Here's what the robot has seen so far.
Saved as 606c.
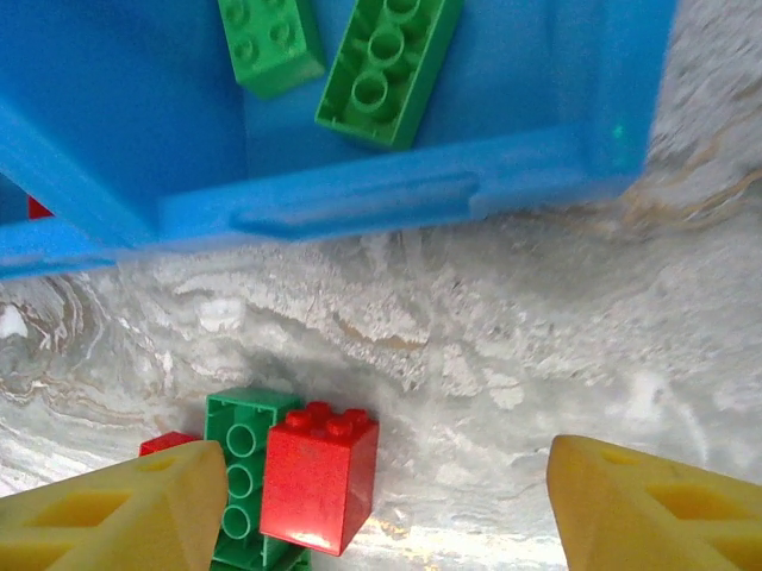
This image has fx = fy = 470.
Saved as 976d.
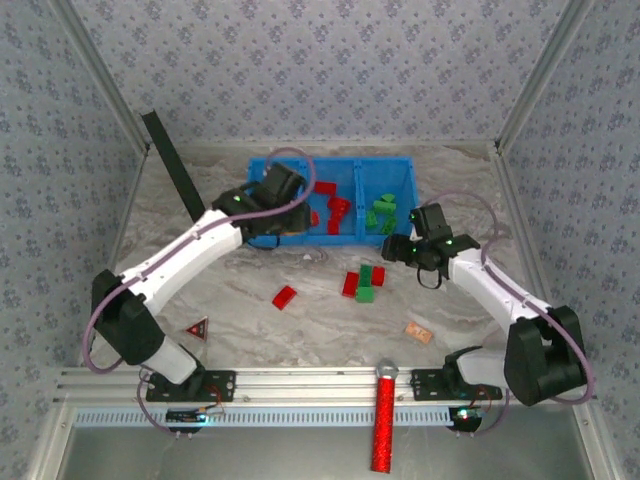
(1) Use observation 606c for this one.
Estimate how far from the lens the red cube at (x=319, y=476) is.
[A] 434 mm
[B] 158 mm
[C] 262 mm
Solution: [B]
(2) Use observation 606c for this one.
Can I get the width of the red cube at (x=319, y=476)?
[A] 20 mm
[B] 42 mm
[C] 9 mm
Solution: [B]
